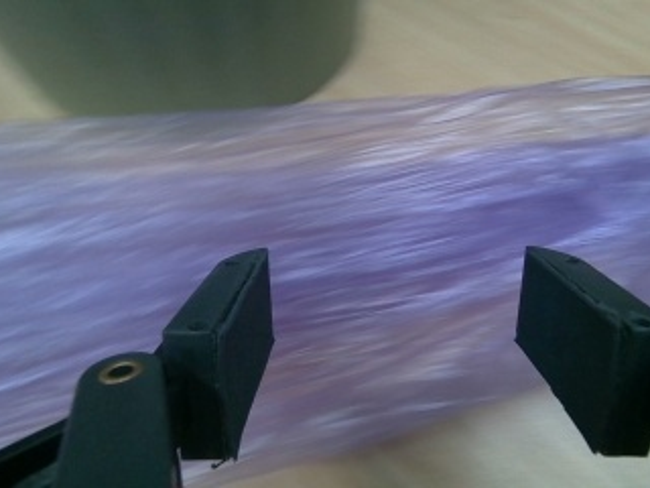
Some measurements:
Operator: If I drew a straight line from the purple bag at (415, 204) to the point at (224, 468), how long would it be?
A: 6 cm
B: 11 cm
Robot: B
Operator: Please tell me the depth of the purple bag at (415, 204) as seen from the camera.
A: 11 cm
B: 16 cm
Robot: B
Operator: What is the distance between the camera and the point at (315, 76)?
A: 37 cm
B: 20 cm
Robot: B
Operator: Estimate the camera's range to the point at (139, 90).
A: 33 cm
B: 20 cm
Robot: B
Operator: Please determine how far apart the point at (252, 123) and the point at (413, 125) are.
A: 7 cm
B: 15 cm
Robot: A
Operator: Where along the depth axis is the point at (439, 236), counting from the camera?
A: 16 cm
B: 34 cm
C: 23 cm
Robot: A
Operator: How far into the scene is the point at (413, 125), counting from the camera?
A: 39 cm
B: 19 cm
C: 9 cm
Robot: B
